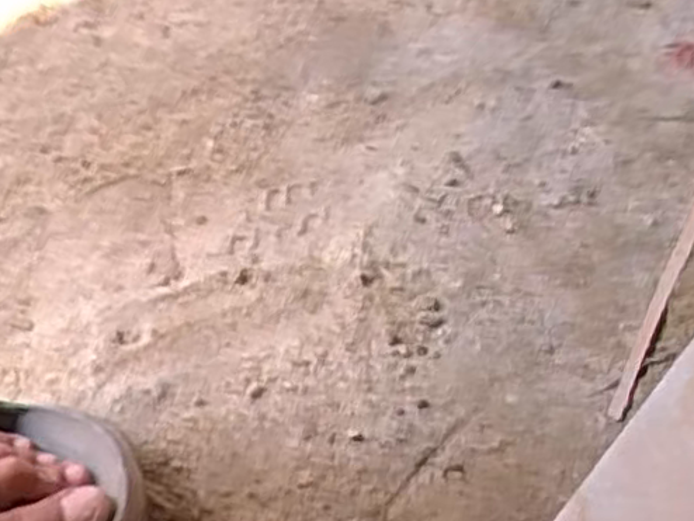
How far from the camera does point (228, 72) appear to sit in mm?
744

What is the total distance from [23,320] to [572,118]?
403 mm

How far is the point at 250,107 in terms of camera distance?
2.320 feet

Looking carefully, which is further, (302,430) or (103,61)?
(103,61)

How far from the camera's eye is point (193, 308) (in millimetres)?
552

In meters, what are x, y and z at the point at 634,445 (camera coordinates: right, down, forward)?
(0.104, 0.067, 0.341)

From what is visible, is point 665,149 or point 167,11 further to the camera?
point 167,11

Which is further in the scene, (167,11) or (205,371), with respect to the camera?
(167,11)

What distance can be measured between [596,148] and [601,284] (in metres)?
0.137

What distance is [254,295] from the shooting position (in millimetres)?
560

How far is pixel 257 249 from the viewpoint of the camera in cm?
59.1

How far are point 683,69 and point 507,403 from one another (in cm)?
37.5

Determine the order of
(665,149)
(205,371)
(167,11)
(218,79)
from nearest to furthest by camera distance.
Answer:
1. (205,371)
2. (665,149)
3. (218,79)
4. (167,11)

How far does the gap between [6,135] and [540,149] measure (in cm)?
38.2

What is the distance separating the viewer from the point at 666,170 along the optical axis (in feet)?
2.116

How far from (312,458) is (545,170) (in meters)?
0.275

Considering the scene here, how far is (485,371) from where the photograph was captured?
0.518 meters

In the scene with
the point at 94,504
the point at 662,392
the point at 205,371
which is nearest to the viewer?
the point at 662,392

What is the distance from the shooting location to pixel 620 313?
550mm

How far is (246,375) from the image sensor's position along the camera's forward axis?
1.694ft

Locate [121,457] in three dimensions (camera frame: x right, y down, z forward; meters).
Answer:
(-0.103, 0.090, 0.439)

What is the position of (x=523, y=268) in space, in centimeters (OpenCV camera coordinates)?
(10.8, 0.5, 57.8)
